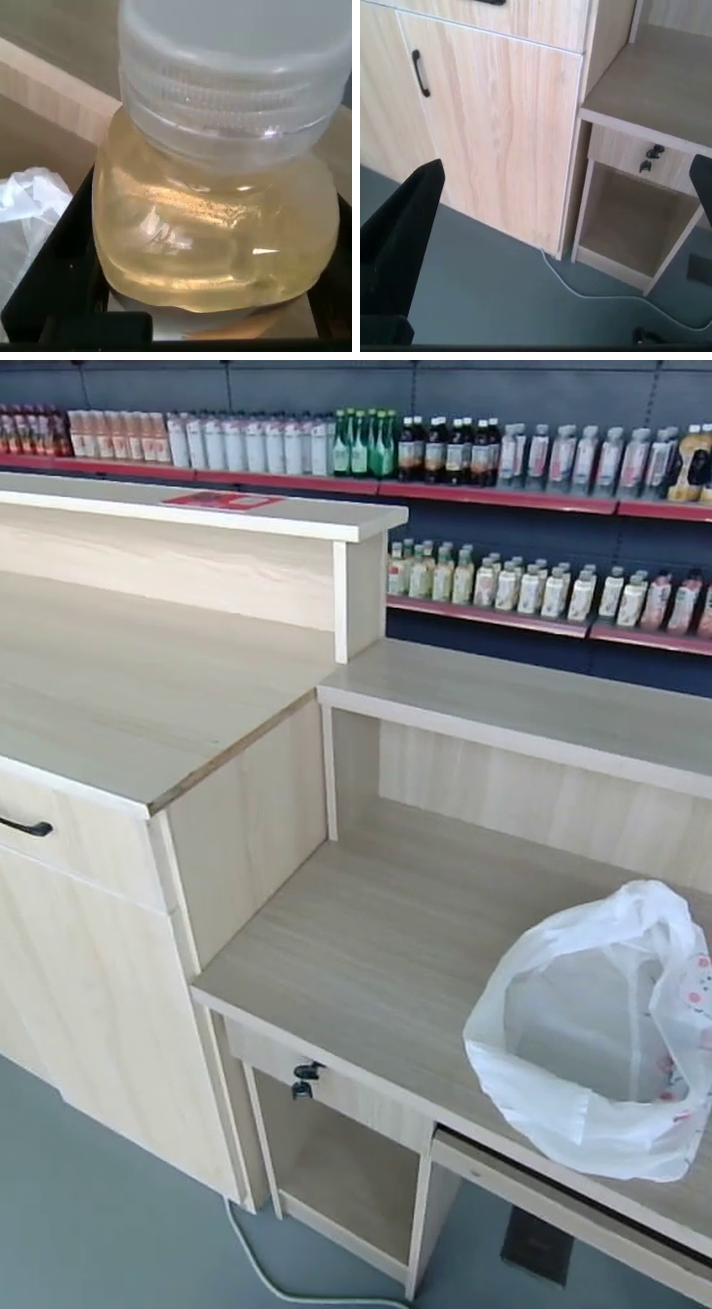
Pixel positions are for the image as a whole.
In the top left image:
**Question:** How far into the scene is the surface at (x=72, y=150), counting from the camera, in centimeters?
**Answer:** Estimated at 53.8 cm.

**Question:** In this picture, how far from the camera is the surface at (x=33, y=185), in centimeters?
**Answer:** That's 35.9 cm.

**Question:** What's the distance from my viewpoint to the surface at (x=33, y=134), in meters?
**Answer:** Roughly 0.531 m from the viewpoint.

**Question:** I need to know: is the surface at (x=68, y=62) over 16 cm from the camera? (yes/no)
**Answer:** yes

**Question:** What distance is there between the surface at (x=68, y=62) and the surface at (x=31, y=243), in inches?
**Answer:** Estimated: 9.9 in.

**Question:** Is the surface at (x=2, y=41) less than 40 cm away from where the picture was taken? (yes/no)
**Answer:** yes

